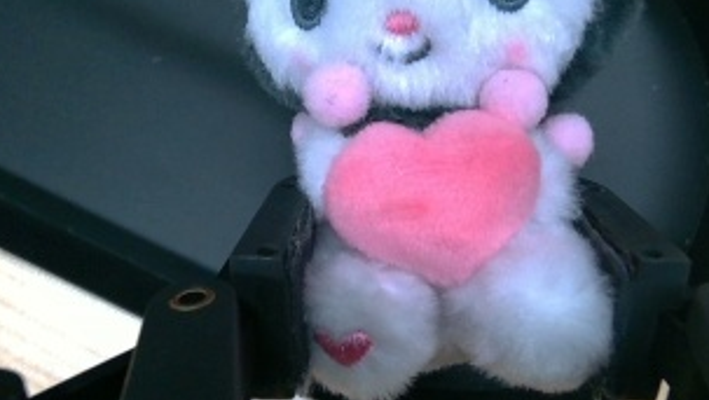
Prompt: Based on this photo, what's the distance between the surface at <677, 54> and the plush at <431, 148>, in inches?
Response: 4.7 inches

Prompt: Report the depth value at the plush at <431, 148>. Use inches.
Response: 2.5 inches

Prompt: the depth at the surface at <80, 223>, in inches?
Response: 6.0 inches

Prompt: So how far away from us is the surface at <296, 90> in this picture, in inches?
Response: 2.9 inches

